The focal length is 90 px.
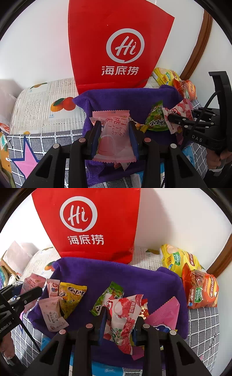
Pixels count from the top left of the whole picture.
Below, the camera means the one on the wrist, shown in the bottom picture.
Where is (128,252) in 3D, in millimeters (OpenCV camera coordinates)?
(24, -81, 197)

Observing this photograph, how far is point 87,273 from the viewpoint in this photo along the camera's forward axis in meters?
0.223

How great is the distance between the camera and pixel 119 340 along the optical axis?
8.8cm

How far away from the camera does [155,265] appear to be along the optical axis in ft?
0.849

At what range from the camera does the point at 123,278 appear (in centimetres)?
21.5

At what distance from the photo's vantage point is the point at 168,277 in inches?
7.50

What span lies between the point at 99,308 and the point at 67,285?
8.9 centimetres

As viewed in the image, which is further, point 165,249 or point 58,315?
point 165,249

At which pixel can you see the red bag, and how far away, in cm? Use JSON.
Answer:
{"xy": [89, 223], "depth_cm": 13.4}

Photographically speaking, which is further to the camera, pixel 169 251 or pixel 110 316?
pixel 169 251

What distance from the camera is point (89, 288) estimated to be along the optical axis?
0.210m

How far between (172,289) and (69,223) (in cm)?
27.3

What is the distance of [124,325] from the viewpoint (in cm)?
8.7

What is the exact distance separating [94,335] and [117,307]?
0.041m

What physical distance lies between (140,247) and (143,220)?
10.6cm

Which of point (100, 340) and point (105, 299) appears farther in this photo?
point (105, 299)

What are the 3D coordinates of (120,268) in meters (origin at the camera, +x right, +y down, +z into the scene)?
(0.005, -0.043, 0.207)

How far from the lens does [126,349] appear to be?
0.289 feet
